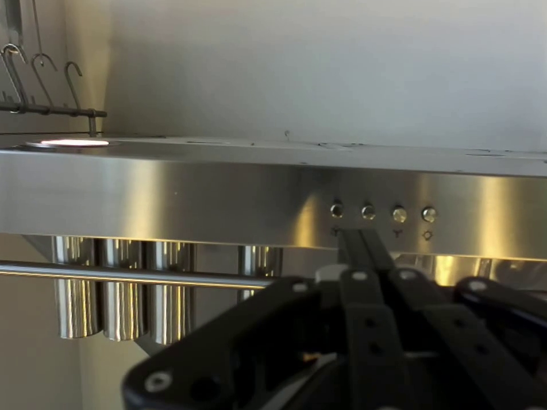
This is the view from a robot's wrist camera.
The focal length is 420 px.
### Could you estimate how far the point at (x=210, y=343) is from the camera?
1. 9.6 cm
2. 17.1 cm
1

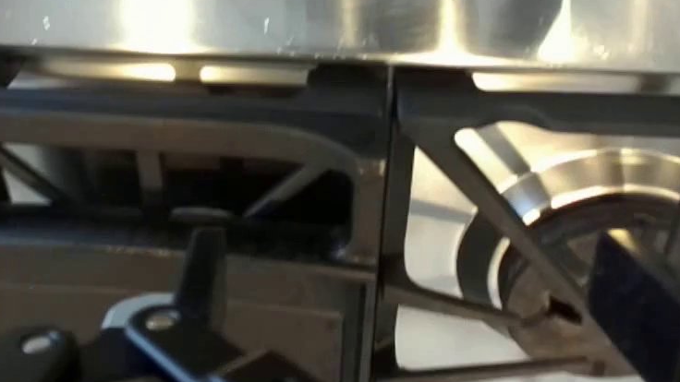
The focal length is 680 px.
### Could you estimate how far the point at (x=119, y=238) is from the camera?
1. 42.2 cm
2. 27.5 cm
2

